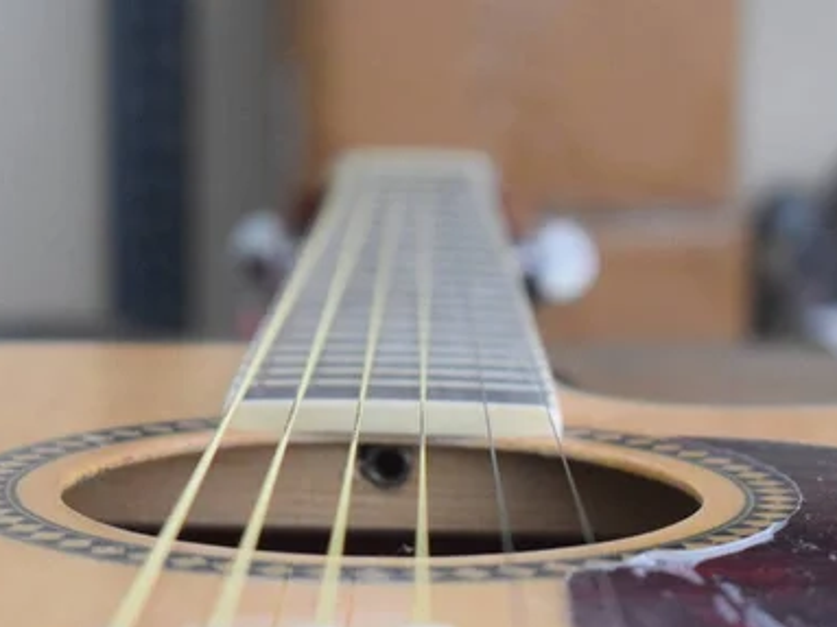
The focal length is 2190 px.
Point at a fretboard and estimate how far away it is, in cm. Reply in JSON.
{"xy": [403, 313], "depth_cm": 42.3}
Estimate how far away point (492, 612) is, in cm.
27.5
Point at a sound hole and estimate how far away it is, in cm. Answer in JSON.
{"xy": [387, 501], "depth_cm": 37.1}
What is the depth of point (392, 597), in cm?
27.8
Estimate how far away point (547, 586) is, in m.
0.282
